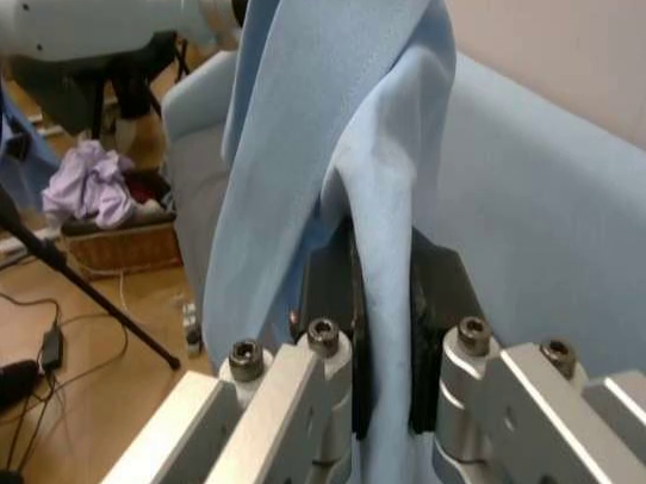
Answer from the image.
From this vantage point, how far off is the wicker basket seen at [120, 247], in inches?
58.5 inches
From this vantage point, how far off is point [320, 279], in inches?
4.1 inches
From this vantage point, how far off is point [591, 67], in inches?
28.3 inches
From this vantage point, how far off is point [467, 38], in inches?
38.6 inches
From this vantage point, how far off is point [63, 385], in inches?
51.2 inches
